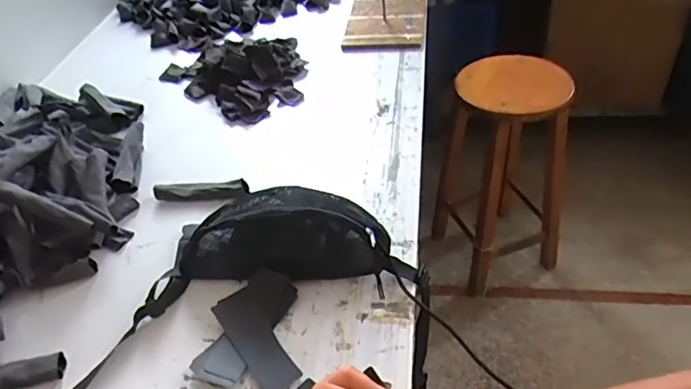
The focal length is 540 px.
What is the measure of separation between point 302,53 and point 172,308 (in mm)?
710

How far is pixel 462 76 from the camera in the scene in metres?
1.362

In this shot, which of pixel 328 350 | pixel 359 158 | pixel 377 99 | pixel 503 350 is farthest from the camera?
pixel 503 350

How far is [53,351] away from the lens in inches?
26.63

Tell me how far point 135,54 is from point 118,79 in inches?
3.41

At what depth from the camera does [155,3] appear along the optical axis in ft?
4.657

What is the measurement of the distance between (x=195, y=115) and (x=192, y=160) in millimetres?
111

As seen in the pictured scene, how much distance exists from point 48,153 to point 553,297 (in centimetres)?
135.4

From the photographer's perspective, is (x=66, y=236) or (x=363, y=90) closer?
(x=66, y=236)

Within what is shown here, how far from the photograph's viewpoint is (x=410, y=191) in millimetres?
825

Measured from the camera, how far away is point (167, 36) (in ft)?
4.311

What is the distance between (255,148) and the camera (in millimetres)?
957

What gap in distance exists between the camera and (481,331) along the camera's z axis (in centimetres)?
151.0

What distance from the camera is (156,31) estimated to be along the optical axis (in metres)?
1.359

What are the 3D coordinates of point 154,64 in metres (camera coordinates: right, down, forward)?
(-0.437, -0.295, 1.237)

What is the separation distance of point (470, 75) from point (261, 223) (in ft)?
2.659

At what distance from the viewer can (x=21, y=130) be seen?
34.23 inches

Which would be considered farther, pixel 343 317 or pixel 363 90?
pixel 363 90

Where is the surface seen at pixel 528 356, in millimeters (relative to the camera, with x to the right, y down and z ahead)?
(518, 460, 1514)

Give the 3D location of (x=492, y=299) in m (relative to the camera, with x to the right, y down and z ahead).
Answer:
(0.445, 0.317, 1.617)

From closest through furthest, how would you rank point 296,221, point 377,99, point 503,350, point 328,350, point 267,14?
point 328,350, point 296,221, point 377,99, point 267,14, point 503,350

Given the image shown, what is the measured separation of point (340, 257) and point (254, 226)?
12.9cm

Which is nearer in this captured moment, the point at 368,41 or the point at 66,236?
the point at 66,236
